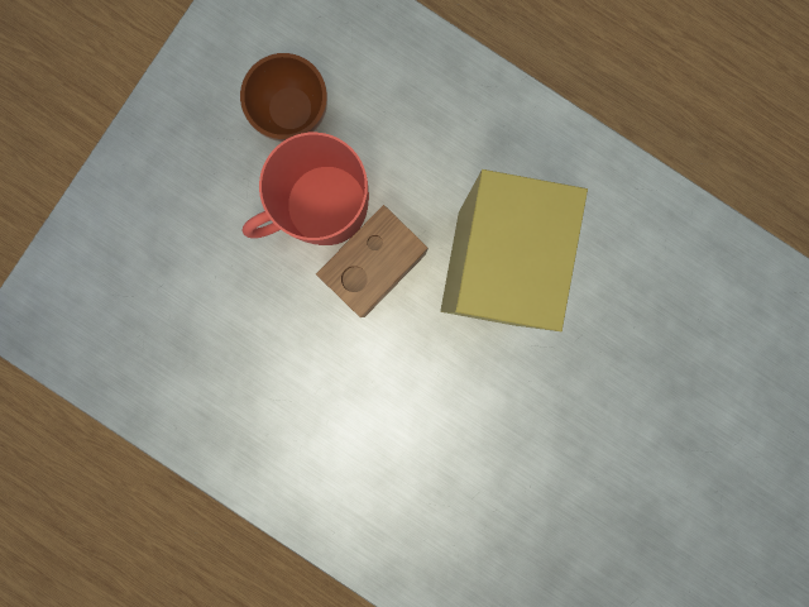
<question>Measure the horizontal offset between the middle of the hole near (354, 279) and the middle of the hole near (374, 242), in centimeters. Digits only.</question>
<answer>3.9</answer>
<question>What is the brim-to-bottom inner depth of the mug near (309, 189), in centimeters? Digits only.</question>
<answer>9.0</answer>
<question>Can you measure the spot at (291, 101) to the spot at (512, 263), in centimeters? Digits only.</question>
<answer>32.3</answer>
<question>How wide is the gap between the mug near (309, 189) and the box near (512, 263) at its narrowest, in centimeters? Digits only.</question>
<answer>8.9</answer>
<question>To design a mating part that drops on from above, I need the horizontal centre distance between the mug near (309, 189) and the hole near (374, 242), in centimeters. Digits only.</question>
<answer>7.2</answer>
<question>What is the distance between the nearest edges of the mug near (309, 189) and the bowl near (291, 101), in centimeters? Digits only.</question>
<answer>1.8</answer>
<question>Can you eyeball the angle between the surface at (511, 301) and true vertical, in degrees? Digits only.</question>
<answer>90</answer>
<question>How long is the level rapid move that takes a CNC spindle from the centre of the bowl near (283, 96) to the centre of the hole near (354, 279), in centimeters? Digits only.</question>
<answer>19.6</answer>
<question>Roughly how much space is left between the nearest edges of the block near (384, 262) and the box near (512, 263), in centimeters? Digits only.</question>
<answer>2.6</answer>
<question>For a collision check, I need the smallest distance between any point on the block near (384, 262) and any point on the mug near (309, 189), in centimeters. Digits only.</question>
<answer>0.5</answer>
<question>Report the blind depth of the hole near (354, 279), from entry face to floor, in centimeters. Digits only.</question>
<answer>1.2</answer>
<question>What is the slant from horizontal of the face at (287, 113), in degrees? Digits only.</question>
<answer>0</answer>
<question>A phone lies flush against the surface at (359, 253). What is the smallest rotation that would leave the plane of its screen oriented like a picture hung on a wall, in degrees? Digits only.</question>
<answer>90</answer>
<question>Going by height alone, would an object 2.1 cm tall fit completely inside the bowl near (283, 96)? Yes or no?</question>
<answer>yes</answer>
